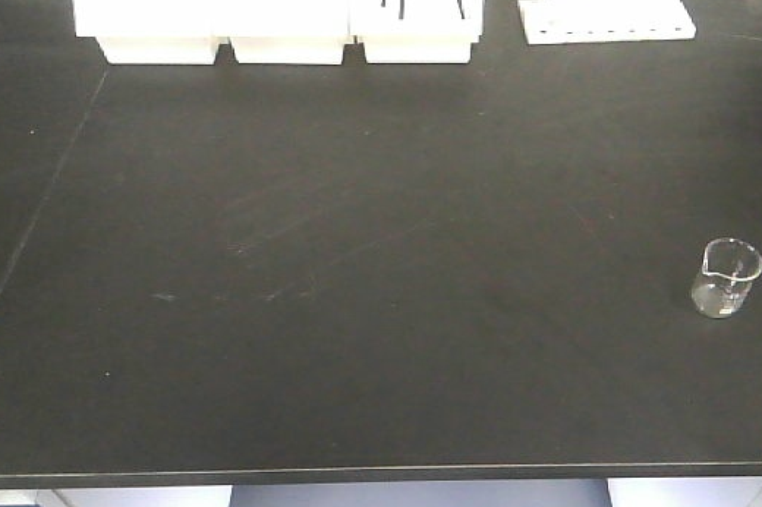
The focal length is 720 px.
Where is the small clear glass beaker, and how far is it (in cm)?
(714, 298), 66.4 cm
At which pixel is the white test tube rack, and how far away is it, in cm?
(583, 8), 93.9 cm
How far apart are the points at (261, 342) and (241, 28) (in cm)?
42.8
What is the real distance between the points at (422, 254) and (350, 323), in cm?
10.4
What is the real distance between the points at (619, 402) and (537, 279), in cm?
14.4
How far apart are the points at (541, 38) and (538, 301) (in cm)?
43.7
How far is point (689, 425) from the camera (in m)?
0.582
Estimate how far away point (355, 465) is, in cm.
55.9
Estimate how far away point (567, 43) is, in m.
0.939
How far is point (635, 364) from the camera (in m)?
0.618
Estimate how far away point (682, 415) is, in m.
0.589
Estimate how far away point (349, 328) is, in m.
0.639
